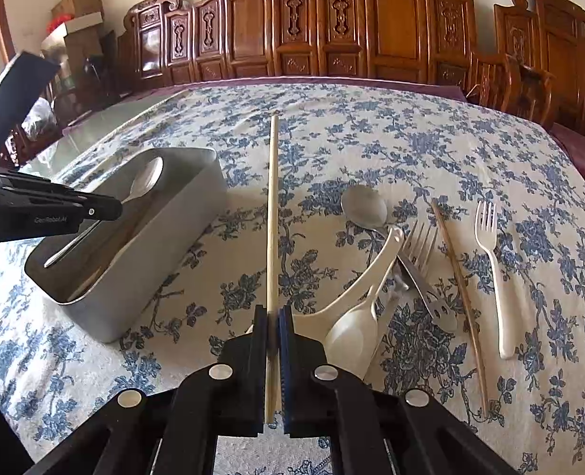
> Which would the camera see as farther away: the spot at [504, 306] or the spot at [220, 257]?
The spot at [220, 257] sits farther back.
> hey which is further back, the spot at [85, 352] or the spot at [317, 27]
The spot at [317, 27], it's more distant.
> Find the distance between the spot at [372, 387] and the camera. Give it in centimeters.
Roughly 15.4 cm from the viewpoint.
